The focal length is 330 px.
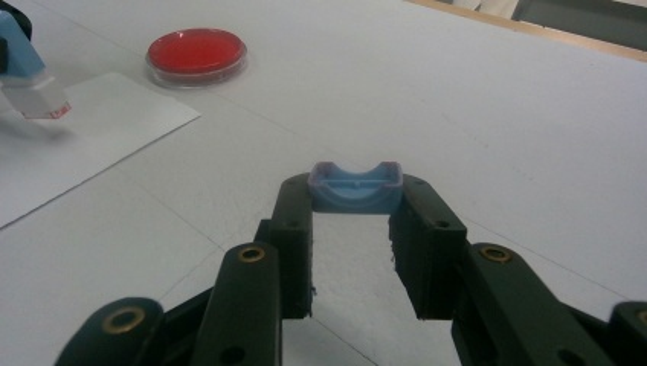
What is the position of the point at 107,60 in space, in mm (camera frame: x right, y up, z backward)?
(-184, 106, -282)

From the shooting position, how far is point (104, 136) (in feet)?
0.694

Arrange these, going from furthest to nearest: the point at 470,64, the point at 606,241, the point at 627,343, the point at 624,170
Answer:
the point at 470,64 > the point at 624,170 > the point at 606,241 > the point at 627,343

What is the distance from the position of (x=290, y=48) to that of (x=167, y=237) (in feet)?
0.720

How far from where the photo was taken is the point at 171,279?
0.479ft

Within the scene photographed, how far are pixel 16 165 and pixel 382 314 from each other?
0.718 ft

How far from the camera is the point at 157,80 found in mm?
262

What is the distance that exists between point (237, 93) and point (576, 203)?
0.766 ft

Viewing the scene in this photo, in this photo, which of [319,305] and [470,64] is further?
[470,64]

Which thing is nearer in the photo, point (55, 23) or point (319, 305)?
point (319, 305)

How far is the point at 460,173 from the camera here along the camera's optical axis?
20.2cm

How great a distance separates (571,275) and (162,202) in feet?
0.677

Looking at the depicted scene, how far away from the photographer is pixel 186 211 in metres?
0.173

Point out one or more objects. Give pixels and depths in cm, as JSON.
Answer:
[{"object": "paper", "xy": [92, 144], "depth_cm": 20.6}, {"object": "blue cap", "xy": [354, 188], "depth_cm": 7.9}, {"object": "stamp", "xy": [26, 75], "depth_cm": 17.1}]

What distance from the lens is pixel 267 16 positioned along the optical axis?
1.192 ft

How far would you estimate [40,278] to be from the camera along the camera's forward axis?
14.4 centimetres

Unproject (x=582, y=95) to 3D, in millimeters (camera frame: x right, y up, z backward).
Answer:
(216, 74, -273)

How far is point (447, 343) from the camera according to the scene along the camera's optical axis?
0.429 feet
